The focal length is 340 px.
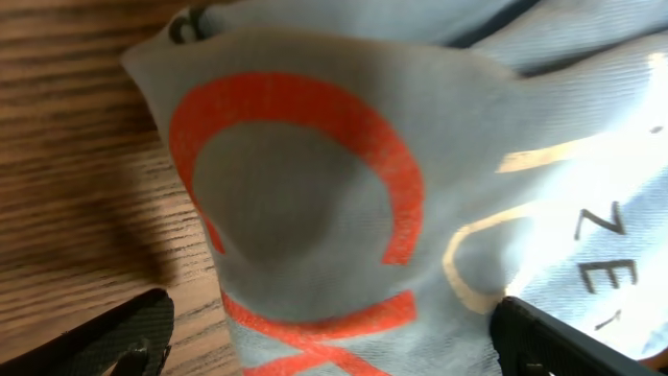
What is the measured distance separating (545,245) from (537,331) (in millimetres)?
26

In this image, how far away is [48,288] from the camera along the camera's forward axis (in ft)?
0.31

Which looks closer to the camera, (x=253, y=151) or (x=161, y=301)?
(x=253, y=151)

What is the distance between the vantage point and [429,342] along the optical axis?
88 mm

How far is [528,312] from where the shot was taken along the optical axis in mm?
81

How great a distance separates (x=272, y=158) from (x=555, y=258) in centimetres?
8.7

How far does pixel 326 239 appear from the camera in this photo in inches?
2.63

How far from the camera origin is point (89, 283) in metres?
0.10

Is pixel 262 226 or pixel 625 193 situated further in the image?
pixel 625 193

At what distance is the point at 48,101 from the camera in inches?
2.92

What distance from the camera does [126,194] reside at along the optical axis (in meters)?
0.09

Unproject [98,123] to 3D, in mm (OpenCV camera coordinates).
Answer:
(-55, -15, 79)

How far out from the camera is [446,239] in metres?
0.08

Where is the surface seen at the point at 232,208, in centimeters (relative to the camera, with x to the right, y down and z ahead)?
(-2.0, 0.4, 6.6)

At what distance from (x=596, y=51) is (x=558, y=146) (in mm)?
22

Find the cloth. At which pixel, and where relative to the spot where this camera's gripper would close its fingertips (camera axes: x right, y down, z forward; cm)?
(314,188), offset (-0.3, -3.4, -3.4)

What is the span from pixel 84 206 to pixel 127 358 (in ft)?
0.13
